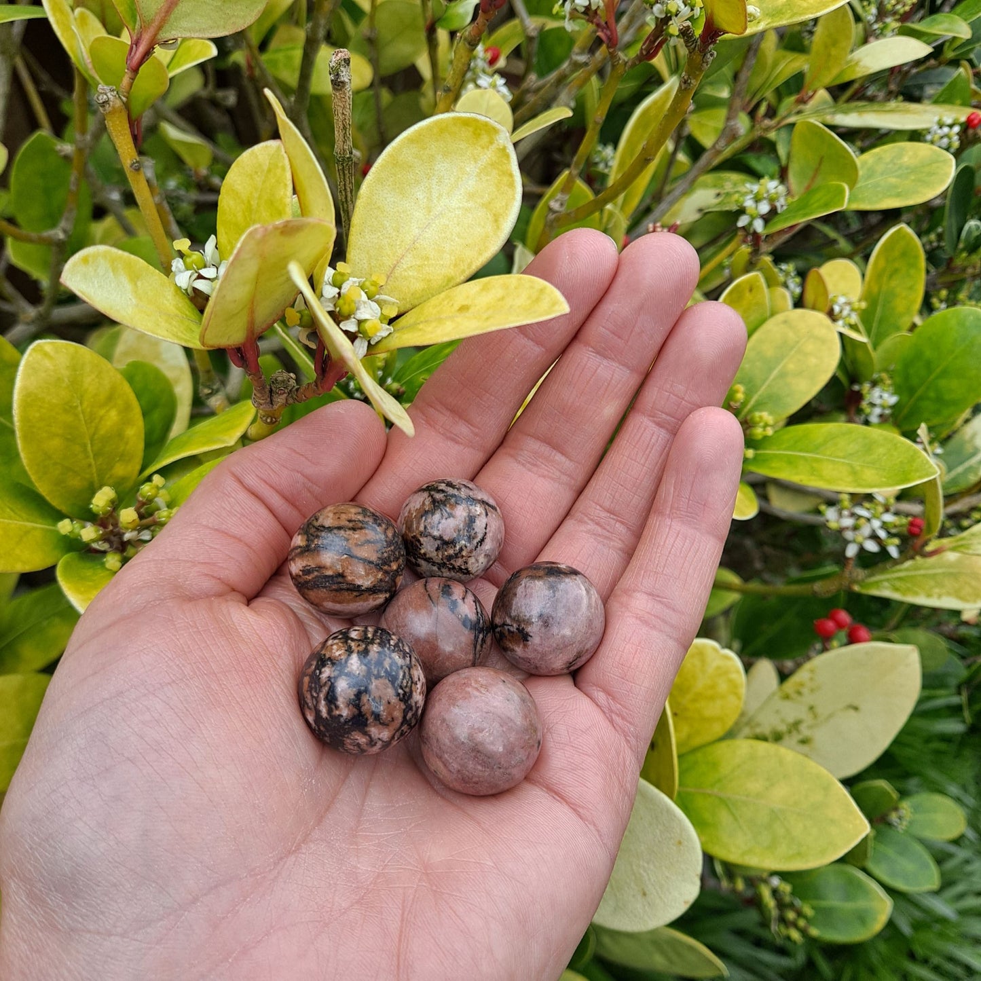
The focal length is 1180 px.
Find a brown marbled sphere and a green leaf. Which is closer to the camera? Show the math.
Brown marbled sphere: pixel (362, 690), depth: about 26.0 cm
Green leaf: pixel (766, 806), depth: about 31.6 cm
Depths: 26.0 < 31.6
Answer: brown marbled sphere
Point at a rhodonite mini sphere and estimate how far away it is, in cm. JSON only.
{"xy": [480, 731], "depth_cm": 26.5}
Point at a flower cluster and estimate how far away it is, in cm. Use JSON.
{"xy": [121, 522], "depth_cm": 27.4}
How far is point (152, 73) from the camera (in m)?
0.242
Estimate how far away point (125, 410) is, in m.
0.270
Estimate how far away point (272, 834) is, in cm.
25.3
